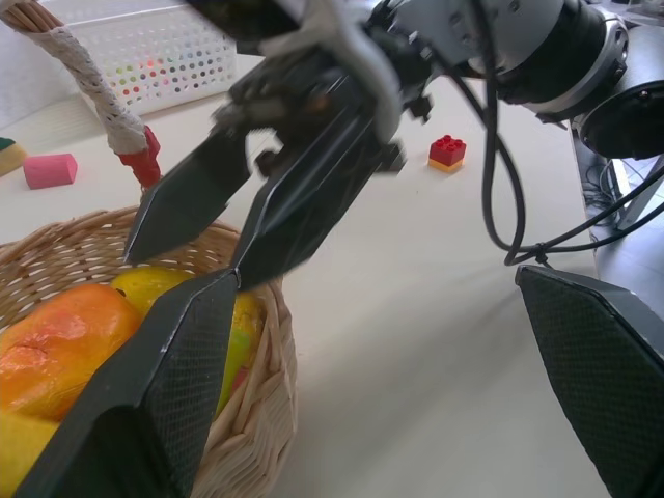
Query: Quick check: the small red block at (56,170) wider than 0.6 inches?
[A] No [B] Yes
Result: [B]
